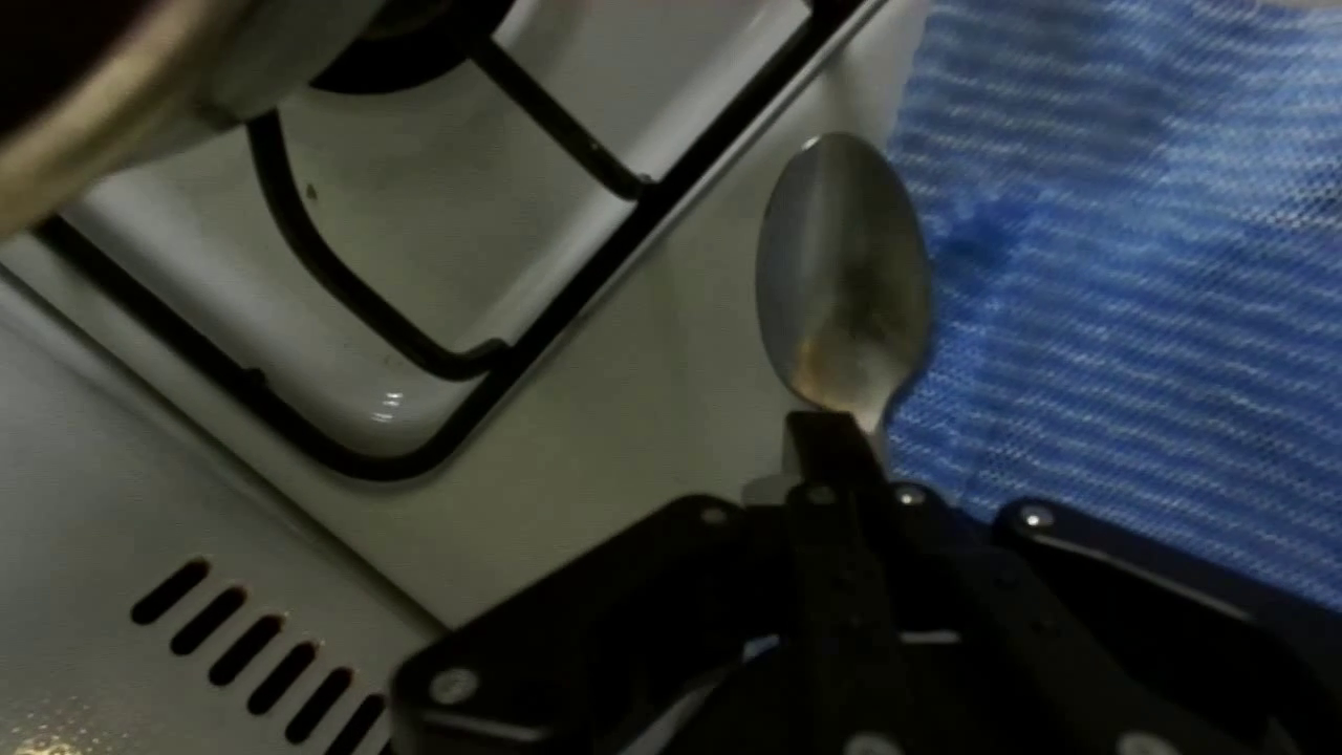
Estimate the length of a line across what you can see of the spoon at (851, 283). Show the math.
Physical span ~ 3.9 cm
Edge pixels: (755, 283), (931, 283)
Apparent span = 931 - 755 = 176 px
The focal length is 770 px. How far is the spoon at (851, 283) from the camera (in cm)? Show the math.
Depth = focal length * physical span / apparent span = 770 * 3.9 / 176 = 17.1 cm
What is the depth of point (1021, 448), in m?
0.174
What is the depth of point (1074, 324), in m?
0.170
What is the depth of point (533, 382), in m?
0.200
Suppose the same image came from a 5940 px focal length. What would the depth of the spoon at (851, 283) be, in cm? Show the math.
Depth = focal length * physical span / apparent span = 5940 * 3.9 / 176 = 131.6 cm
